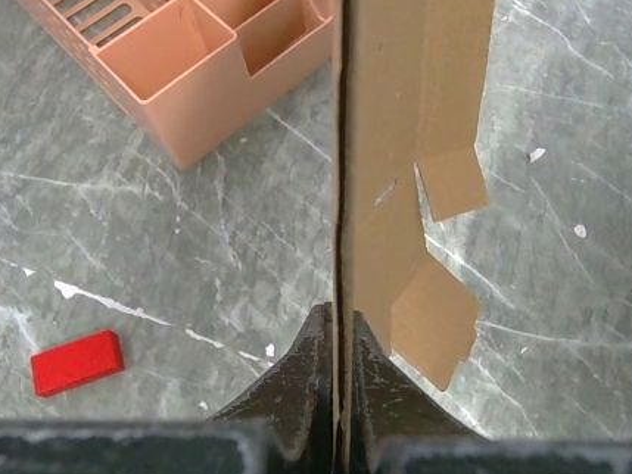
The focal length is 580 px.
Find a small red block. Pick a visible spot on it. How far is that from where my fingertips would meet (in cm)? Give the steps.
Where the fingertips would meet: pixel (351, 324), depth ≈ 14.9 cm
Small red block: pixel (87, 358), depth ≈ 39.6 cm
Ahead = object depth - fingertip depth = 39.6 - 14.9 = 24.7 cm
Right of the fingertips ≈ -17.9 cm
Down from the fingertips ≈ 5.5 cm
Total distance = √(ahead² + right² + down²) = √(24.7² + (-17.9)² + 5.5²) = 31.0 cm
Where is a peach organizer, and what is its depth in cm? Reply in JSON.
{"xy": [218, 62], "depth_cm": 40.8}
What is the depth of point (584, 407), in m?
0.379
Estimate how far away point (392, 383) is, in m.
0.097
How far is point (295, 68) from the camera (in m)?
0.477
